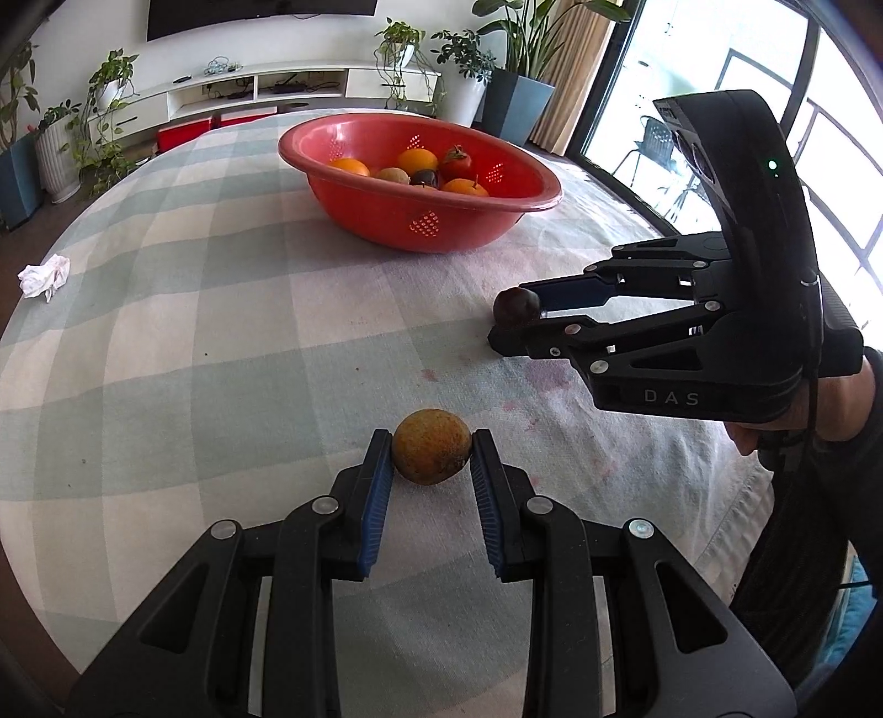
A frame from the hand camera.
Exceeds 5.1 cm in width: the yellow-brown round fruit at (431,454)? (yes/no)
no

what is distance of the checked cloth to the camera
14.0 cm

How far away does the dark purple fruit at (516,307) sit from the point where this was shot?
17.4 cm

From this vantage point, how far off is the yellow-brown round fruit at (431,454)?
10.6 cm

